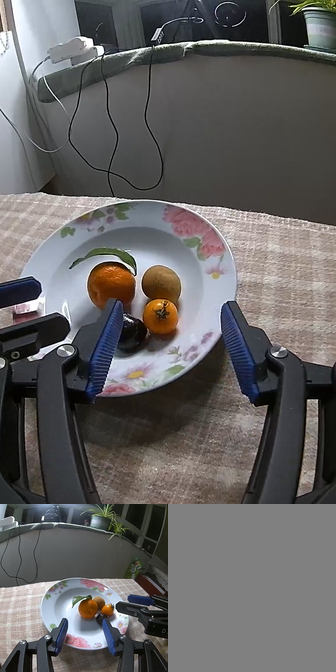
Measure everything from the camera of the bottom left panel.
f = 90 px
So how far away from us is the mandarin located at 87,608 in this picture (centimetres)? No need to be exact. 15
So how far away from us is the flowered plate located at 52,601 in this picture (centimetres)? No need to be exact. 16
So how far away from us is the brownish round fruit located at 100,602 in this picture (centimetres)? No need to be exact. 18
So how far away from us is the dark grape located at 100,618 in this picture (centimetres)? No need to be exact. 16
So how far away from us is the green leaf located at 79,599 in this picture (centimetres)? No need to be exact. 16
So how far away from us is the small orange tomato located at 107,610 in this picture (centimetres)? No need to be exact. 17
